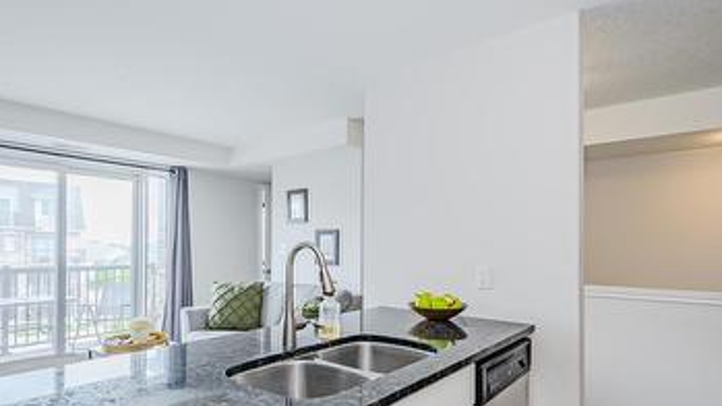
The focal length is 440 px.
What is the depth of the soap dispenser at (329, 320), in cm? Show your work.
Edges: (328, 294), (327, 340)
True size ≈ 19.0 cm
Size in the image = sqrt((328 - 327)^2 + (340 - 294)^2) = 46 px
Distance from the camera = focal length * true size / size in the image = 440 * 19.0 / 46 = 181.7 cm
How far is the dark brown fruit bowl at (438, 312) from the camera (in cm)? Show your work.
Edges: (410, 306), (465, 308)
True size ≈ 26.3 cm
Size in the image = sqrt((465 - 410)^2 + (308 - 306)^2) = 55 px
Distance from the camera = focal length * true size / size in the image = 440 * 26.3 / 55 = 210.4 cm
